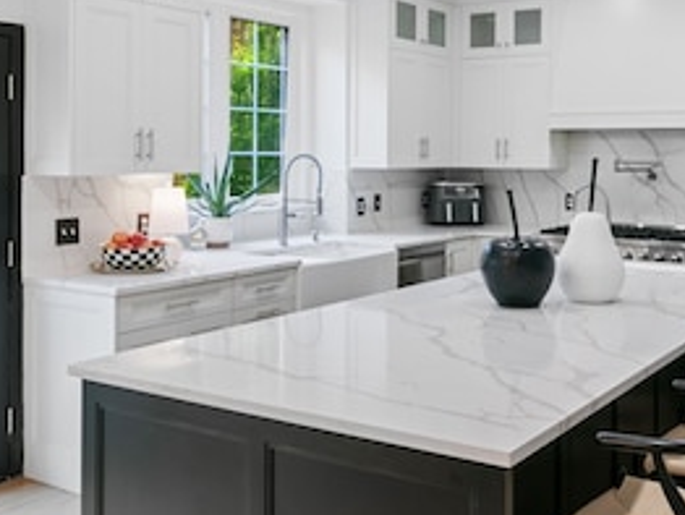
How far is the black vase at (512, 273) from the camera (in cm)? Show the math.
Endpoints: (480, 270), (555, 270)
Actual size ≈ 24.8 cm
Size in the image = 555 - 480 = 75 px
Focal length ≈ 950 px
Depth = focal length · actual size / size in the image = 950 · 24.8 / 75 = 314.1 cm
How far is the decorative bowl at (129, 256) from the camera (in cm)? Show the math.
Endpoints: (99, 262), (167, 256)
Actual size ≈ 29.8 cm
Size in the image = √((167 - 99)² + (262 - 256)²) = 68 px
Depth = focal length · actual size / size in the image = 950 · 29.8 / 68 = 416.3 cm
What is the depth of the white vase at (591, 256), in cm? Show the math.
Endpoints: (591, 210), (591, 304)
Actual size ≈ 32.4 cm
Size in the image = 304 - 210 = 94 px
Depth = focal length · actual size / size in the image = 950 · 32.4 / 94 = 327.4 cm
